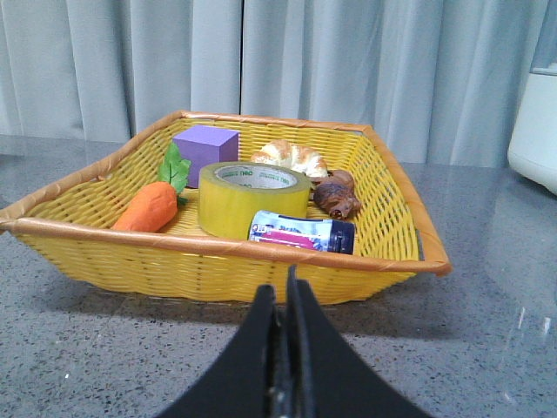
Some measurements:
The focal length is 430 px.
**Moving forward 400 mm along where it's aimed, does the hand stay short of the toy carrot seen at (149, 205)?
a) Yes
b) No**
b

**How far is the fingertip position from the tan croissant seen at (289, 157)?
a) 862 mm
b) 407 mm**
b

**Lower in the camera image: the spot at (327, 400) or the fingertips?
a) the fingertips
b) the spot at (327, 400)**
b

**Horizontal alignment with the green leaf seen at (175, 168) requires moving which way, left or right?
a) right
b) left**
b

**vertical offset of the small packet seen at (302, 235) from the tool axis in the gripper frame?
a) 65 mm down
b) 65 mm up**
a

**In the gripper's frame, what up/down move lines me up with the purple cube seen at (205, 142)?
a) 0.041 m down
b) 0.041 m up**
a

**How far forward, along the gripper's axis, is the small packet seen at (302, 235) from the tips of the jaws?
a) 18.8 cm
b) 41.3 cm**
a

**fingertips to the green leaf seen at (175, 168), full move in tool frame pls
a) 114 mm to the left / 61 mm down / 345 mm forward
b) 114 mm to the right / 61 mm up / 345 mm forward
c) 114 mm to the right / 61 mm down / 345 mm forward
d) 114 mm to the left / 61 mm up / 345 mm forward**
a

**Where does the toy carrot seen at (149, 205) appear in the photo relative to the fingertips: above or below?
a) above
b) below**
a

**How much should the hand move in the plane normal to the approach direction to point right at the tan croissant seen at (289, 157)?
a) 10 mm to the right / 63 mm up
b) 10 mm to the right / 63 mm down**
b

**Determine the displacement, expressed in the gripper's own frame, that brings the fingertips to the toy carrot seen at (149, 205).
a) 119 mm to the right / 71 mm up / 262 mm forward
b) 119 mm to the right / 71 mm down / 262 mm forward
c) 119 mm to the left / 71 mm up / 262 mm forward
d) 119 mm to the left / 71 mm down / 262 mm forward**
d

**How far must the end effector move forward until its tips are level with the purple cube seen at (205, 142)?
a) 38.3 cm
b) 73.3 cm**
a

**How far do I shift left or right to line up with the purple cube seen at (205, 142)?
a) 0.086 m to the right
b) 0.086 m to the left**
b

